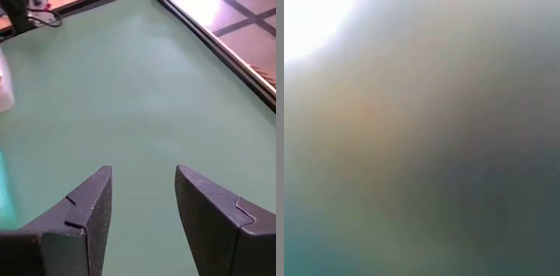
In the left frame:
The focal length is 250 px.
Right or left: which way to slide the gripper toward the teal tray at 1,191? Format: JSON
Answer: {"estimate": "left"}
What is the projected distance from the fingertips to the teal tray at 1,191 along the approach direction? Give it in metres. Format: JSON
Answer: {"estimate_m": 0.244}
